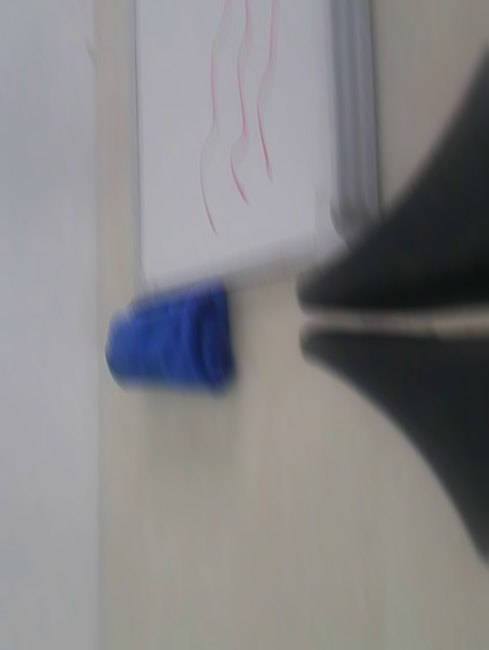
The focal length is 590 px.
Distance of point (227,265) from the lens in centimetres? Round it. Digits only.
46
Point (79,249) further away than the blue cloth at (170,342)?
yes
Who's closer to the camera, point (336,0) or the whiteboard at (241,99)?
point (336,0)
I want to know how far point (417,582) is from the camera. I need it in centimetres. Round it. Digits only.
33
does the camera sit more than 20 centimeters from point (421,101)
yes
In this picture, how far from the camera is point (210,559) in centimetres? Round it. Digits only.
49
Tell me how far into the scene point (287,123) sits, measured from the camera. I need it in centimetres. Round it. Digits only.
41
